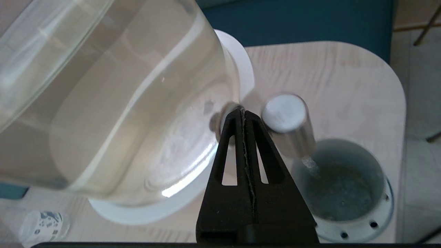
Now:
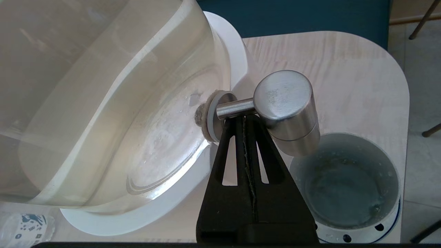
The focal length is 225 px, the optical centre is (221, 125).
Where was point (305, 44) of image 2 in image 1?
[308, 54]
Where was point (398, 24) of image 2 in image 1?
[403, 30]
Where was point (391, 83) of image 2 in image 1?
[389, 92]
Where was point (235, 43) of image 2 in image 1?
[242, 59]
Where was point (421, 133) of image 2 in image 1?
[426, 139]
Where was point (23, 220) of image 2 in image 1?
[41, 217]
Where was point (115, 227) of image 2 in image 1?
[141, 217]
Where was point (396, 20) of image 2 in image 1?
[400, 26]
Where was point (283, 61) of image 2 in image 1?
[287, 70]
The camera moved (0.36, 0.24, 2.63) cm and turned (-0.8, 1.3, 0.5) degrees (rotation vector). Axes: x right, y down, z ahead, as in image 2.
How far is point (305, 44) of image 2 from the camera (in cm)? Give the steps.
Same point in image 1: (308, 54)
Lens distortion: small
With the camera's turn undone = (308, 54) rotated by (0.8, -1.3, -0.5) degrees = (302, 50)
Parallax in y = 50 − 44 = 6 px, too small to triangulate
Depth ≈ 43.5 cm
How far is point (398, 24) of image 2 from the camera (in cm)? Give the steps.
Same point in image 1: (403, 30)
Lens distortion: small
With the camera's turn undone = (403, 30) rotated by (0.8, -1.3, -0.5) degrees = (395, 26)
Parallax in x = 395 − 398 = -3 px, too small to triangulate
Depth ≈ 109.1 cm
